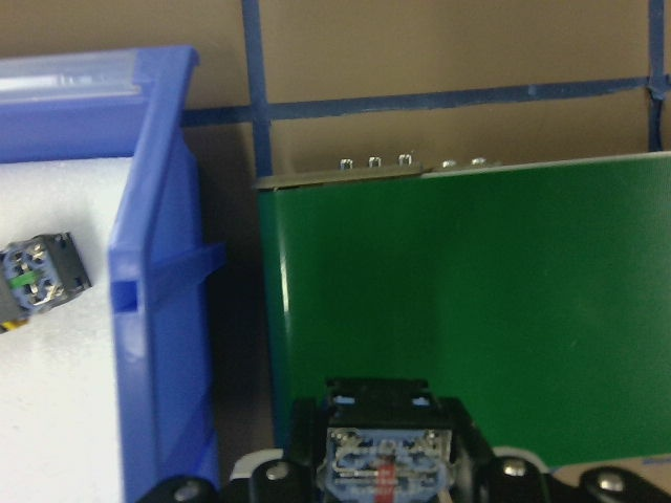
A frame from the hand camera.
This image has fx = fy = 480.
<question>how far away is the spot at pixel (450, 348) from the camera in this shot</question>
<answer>9.1 in</answer>
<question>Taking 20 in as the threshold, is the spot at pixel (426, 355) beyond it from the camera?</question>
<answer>no</answer>
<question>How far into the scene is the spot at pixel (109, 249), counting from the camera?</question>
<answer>6.6 in</answer>
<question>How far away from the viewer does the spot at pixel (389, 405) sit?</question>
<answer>5.8 in</answer>
